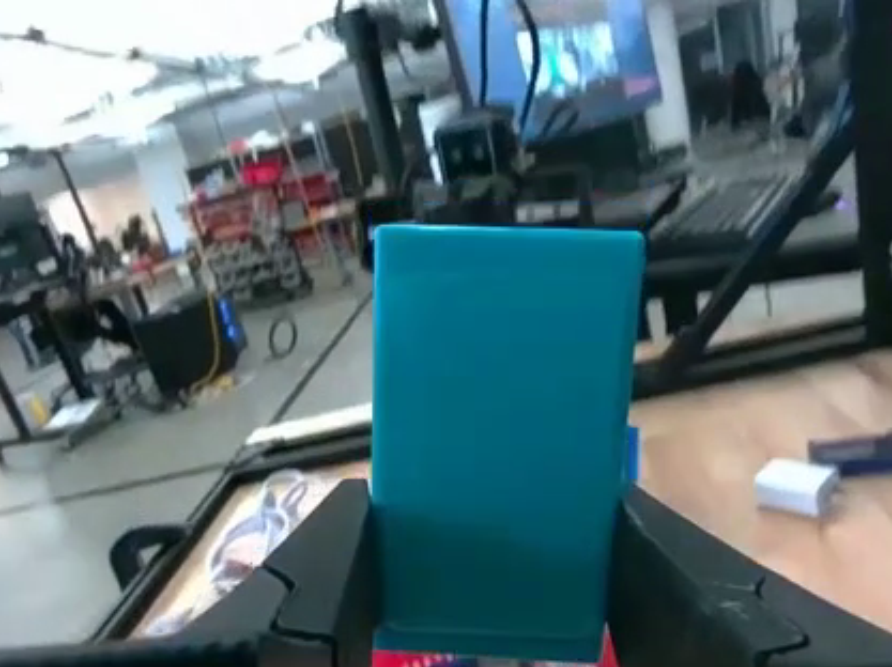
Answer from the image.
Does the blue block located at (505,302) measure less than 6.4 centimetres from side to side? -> Yes
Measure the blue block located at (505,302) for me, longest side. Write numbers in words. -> Six centimetres
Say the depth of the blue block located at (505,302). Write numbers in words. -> Nine centimetres
